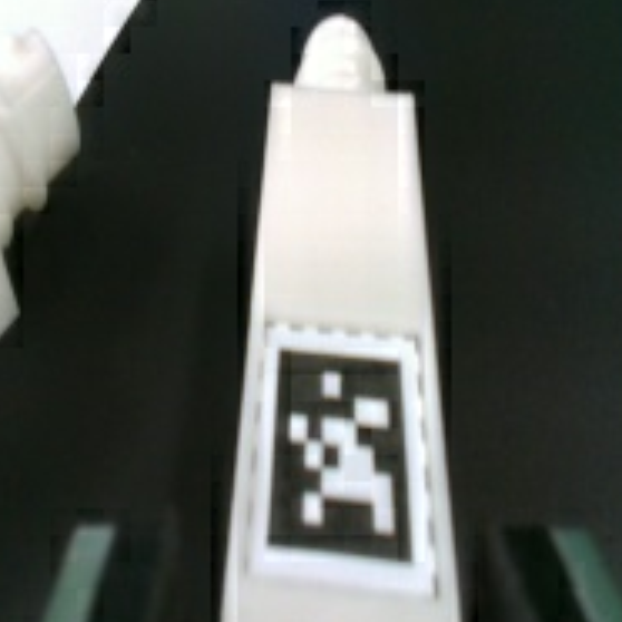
Find the depth of the point at (275, 530).
Answer: Approx. 73mm
Estimate how far from the lens the point at (75, 436) is.
Answer: Approx. 113mm
110mm — is the point at (499, 272) closer than that to the camera?
Answer: Nope
Judging from the image, how far is the point at (11, 603) from the point at (275, 530)?
Answer: Approx. 58mm
The point at (152, 366) is how far from the camera?
Answer: Approx. 121mm
